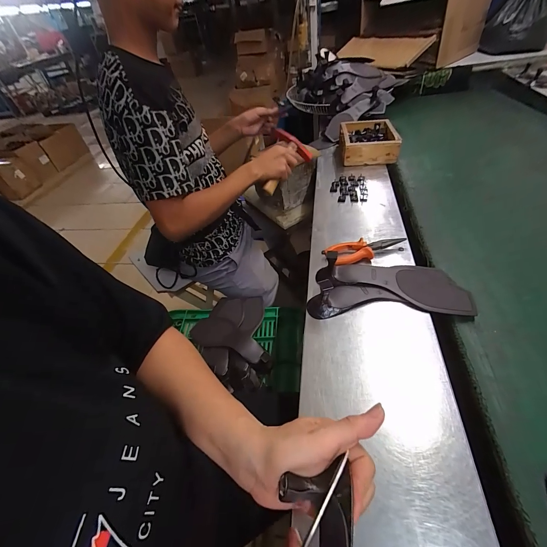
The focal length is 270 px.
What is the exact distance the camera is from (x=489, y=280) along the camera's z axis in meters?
0.477

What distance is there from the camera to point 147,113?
512 mm

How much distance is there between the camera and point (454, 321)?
16.99 inches

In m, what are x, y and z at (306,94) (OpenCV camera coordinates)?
(0.139, -0.756, 1.143)

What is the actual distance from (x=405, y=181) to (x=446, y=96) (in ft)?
3.041

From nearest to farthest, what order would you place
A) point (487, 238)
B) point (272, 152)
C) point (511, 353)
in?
point (511, 353) < point (487, 238) < point (272, 152)

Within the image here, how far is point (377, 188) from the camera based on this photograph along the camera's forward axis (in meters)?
0.699

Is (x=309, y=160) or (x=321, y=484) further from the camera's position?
(x=309, y=160)

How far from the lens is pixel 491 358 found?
389 mm

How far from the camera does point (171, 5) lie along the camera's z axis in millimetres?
555

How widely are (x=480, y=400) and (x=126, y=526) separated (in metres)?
0.411

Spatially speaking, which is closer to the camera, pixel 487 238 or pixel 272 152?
pixel 487 238

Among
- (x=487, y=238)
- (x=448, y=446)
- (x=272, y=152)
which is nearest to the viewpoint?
(x=448, y=446)

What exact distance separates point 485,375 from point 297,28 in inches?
68.57

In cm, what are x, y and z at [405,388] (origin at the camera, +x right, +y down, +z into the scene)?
(17.7, 15.4, 36.1)

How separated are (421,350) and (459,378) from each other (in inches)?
2.24

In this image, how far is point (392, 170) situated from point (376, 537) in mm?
785

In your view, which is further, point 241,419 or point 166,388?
point 166,388

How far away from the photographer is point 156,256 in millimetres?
837

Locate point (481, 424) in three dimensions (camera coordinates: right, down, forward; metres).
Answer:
(0.259, 0.189, 0.337)

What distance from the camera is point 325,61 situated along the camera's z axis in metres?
1.041

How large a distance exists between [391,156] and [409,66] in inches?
29.58

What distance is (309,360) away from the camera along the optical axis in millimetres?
410
